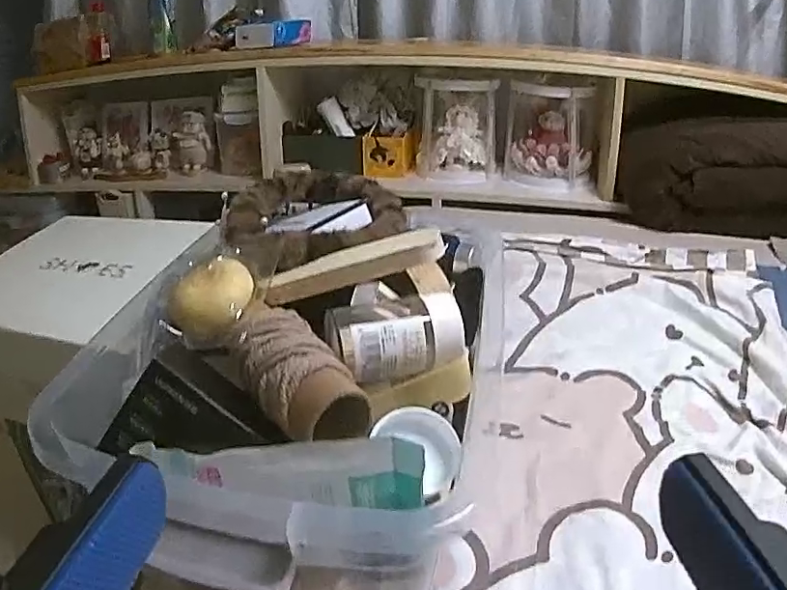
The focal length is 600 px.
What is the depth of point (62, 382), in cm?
31.8
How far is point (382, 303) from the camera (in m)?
0.37
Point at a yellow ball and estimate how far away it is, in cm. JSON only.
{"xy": [213, 295], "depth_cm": 36.1}
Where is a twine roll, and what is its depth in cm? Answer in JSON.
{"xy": [298, 382], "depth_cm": 30.6}
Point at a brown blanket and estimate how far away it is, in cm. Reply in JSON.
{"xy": [733, 180], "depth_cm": 94.1}
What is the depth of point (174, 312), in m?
0.36
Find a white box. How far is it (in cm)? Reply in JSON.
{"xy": [67, 295], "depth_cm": 48.9}
